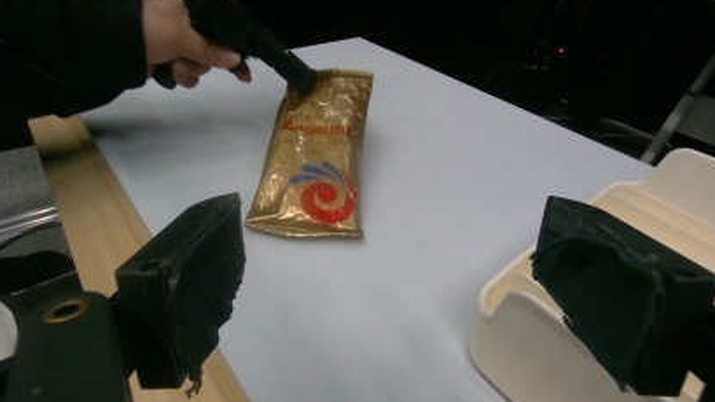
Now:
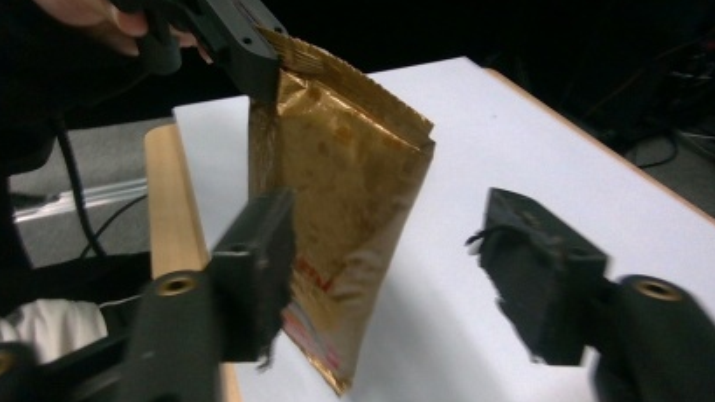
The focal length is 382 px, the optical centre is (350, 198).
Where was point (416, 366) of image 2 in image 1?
[378, 262]
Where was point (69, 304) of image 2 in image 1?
out of view
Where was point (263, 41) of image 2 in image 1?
moved
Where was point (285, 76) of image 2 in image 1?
moved
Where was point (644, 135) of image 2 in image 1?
hidden
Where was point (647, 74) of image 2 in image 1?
[506, 66]
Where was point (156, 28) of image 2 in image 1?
moved
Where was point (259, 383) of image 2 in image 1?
hidden
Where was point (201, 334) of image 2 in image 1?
on the gripper
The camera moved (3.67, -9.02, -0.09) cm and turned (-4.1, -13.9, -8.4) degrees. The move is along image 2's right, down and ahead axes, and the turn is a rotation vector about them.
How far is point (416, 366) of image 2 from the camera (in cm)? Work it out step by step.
Same point in image 1: (378, 262)
Lens distortion: small
With the camera's turn undone = (378, 262) rotated by (4.1, 13.9, 8.4) degrees = (465, 247)
Disparity in y = 247 − 366 = -119 px
Pixels from centre = 247 − 198 = 49 px
Depth = (focal length × move down − pixels from centre × move ahead) ÷ disparity = (382 × (-9.02) − 49 × (-0.09)) ÷ (-119) = (-3445.64 − (-4.41)) ÷ (-119) = -3441.23 ÷ (-119) = 28.9 cm
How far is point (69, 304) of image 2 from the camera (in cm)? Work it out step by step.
Same point in image 1: out of view, so can't triangulate
Depth by eye ≈ 36.0 cm
